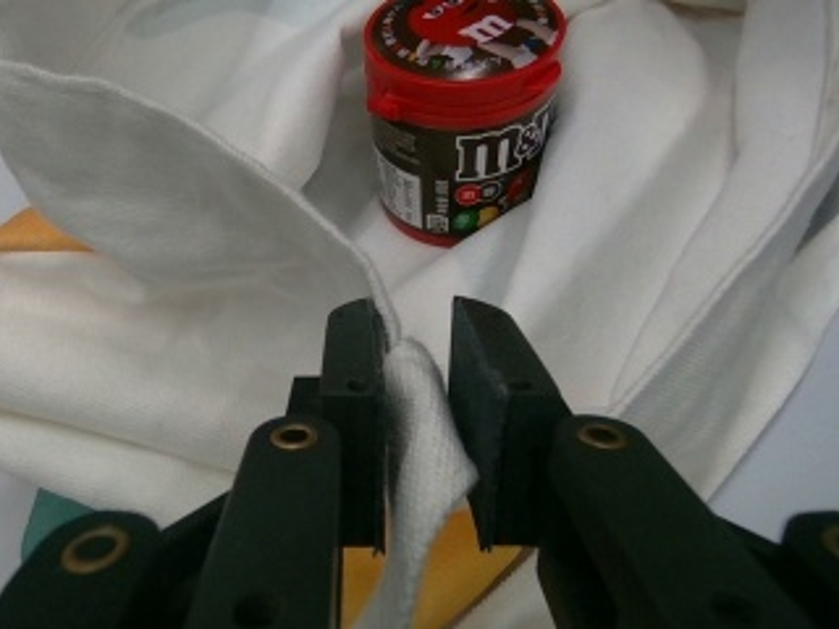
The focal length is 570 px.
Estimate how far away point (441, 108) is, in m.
0.171
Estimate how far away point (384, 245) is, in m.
0.223
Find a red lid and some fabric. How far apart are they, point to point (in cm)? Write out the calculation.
Red lid: at (462, 69), depth ≈ 16.6 cm
Fabric: at (95, 362), depth ≈ 12.1 cm
Gap in the image plane ≈ 11.9 cm
Depth gap = 16.6 - 12.1 = 4.5 cm
Total distance = √(gap in the image plane² + depth gap²) = √(11.9² + 4.5²) = 12.7 cm
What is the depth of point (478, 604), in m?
0.130
